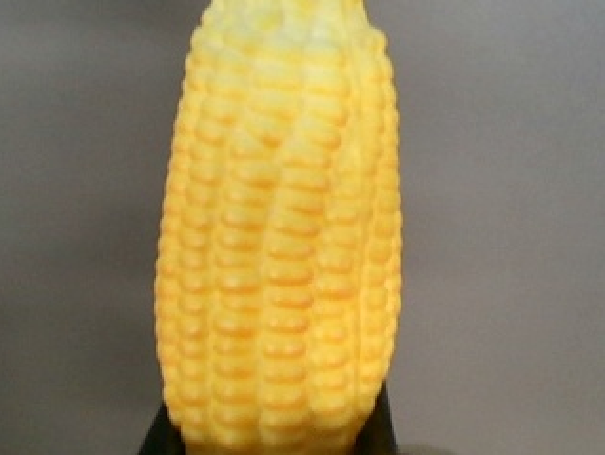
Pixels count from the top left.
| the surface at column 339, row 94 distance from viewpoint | 4.6 inches |
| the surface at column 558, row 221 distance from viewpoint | 10.3 inches |
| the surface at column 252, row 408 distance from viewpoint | 5.0 inches |
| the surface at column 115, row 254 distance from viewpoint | 11.0 inches |
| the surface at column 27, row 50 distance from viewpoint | 9.8 inches |
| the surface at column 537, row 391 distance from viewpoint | 11.5 inches |
